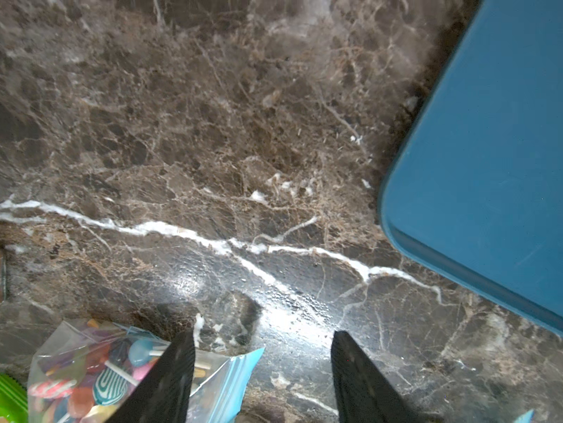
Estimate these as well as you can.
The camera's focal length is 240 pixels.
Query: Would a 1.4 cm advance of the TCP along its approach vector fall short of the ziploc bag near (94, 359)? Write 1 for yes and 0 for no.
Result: 1
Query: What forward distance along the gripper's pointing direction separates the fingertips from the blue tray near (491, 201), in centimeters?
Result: I'd say 7.5 cm.
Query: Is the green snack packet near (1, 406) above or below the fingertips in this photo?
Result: In the photo, the green snack packet near (1, 406) is below the fingertips.
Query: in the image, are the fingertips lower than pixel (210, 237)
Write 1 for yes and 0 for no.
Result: 1.
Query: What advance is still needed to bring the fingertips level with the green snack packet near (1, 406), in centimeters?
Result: Approximately 3.0 cm.
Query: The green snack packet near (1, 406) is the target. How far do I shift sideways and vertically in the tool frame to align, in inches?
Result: It's 7.4 in left and 4.2 in down in the gripper's frame.
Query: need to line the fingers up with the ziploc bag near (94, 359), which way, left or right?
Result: Left, that's it.
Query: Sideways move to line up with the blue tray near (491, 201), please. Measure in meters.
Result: 0.147 m right, approximately.
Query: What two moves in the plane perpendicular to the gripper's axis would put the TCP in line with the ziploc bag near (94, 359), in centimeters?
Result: To line the gripper up with the ziploc bag near (94, 359) in its own frame, it should move 10.1 cm left and 5.1 cm down.
